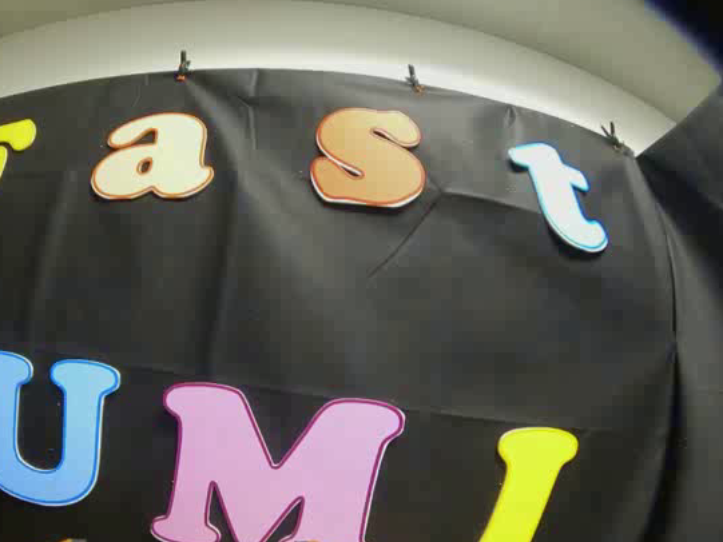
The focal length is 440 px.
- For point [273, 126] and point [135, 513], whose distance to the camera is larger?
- point [273, 126]
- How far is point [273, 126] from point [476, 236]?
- about 42.7 cm
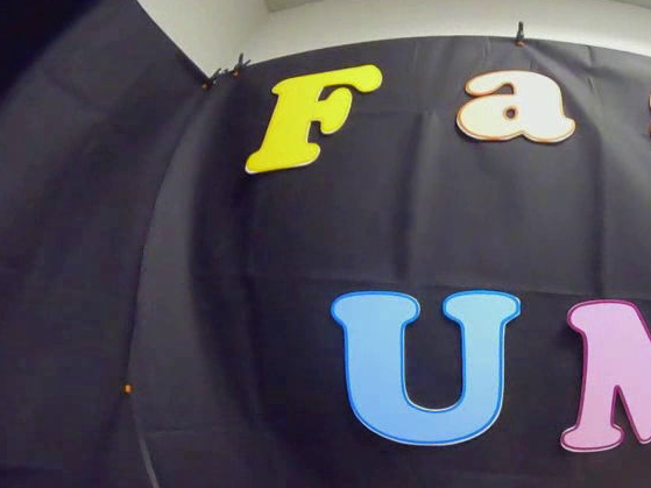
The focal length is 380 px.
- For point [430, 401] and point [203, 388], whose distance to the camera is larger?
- point [203, 388]
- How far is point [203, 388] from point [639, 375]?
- about 85.8 cm
